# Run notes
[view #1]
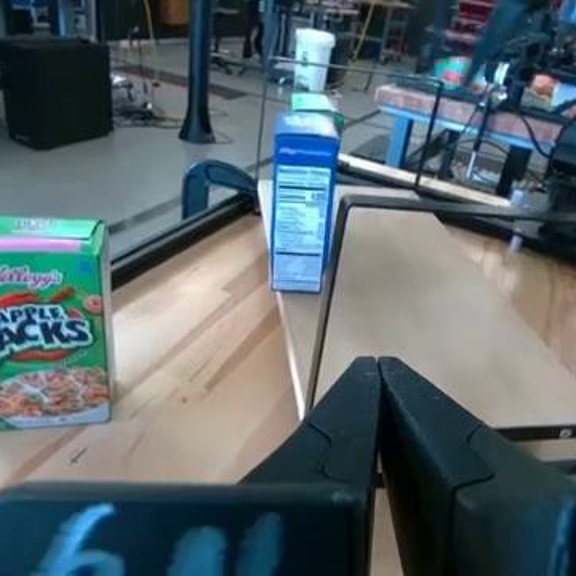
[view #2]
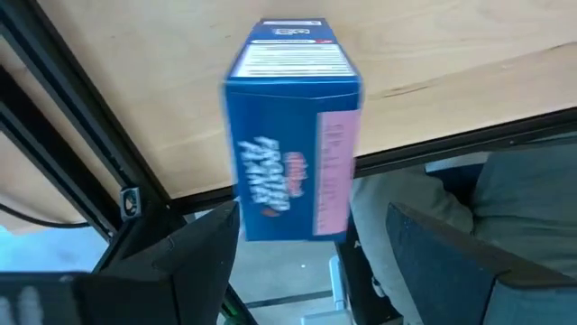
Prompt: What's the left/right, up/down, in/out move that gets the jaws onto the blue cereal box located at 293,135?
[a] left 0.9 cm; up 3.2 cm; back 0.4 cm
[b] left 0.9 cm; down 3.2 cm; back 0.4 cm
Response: a

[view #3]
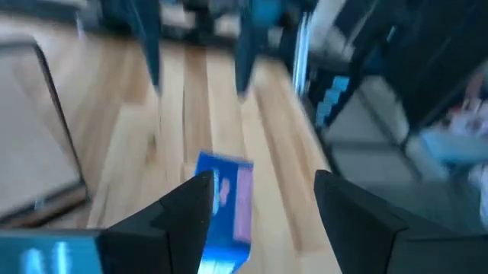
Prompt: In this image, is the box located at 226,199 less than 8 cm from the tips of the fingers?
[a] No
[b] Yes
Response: b

